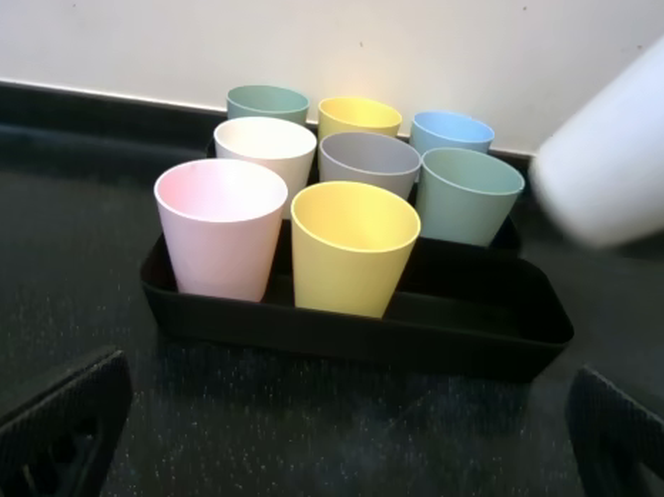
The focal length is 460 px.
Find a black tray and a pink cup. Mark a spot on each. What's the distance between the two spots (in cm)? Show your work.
Black tray: pixel (449, 339), depth ≈ 27.4 cm
Pink cup: pixel (221, 228), depth ≈ 25.8 cm
Gap in the image plane ≈ 14.7 cm
Depth gap = 27.4 - 25.8 = 1.6 cm
Straight-line distance = sqrt(gap in the image plane^2 + depth gap^2) = sqrt(14.7^2 + 1.6^2) = 14.8 cm
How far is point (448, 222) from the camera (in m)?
0.36
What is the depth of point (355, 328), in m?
0.27
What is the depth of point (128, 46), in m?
0.48
